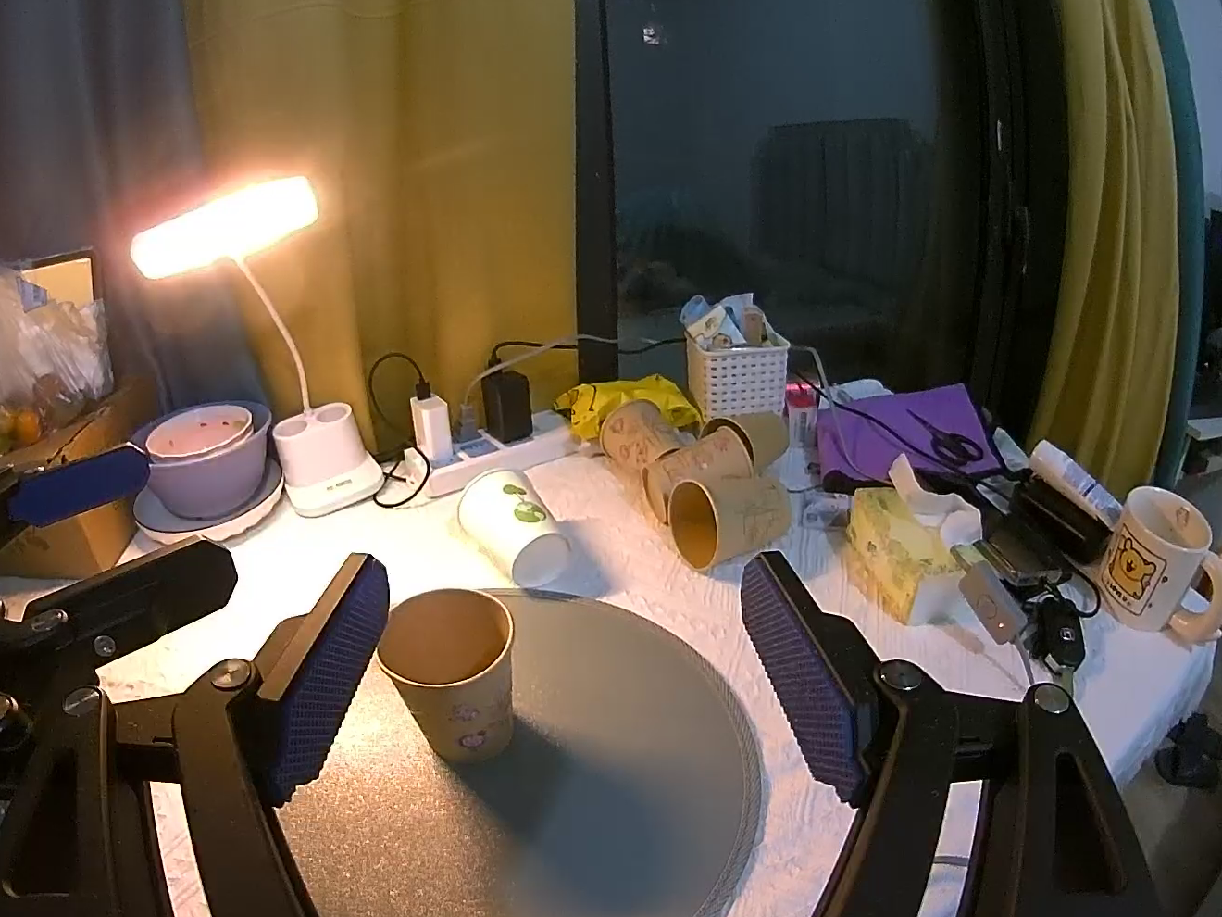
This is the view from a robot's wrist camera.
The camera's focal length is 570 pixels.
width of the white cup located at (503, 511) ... 5.5 cm.
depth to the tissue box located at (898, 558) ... 33.9 cm.
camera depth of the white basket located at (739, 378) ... 56.0 cm.
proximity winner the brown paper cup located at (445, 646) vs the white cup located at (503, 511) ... The brown paper cup.
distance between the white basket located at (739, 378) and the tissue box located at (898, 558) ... 26.5 cm.
